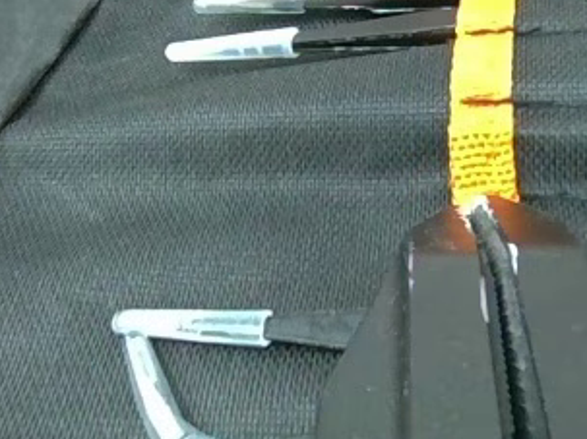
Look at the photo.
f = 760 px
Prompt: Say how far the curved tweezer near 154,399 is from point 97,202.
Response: Around 0.041 meters.

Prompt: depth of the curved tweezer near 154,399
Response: Around 0.105 meters.

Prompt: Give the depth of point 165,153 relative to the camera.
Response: 0.135 meters.

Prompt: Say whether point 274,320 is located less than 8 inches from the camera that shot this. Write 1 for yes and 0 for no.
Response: 1

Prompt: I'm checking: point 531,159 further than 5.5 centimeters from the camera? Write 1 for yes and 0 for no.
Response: 1

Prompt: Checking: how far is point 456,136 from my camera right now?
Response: Approximately 0.116 meters.

